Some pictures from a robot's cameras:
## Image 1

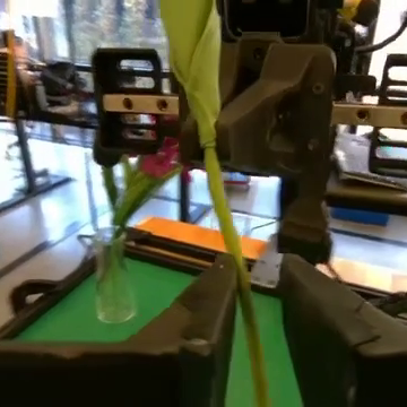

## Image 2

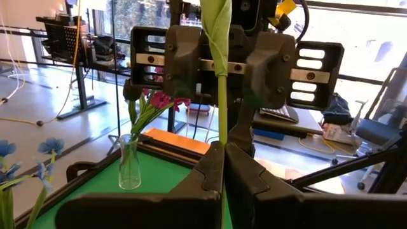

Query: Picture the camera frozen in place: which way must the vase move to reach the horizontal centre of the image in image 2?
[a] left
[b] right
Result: [b] right
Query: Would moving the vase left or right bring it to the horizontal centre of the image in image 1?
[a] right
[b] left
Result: [a] right
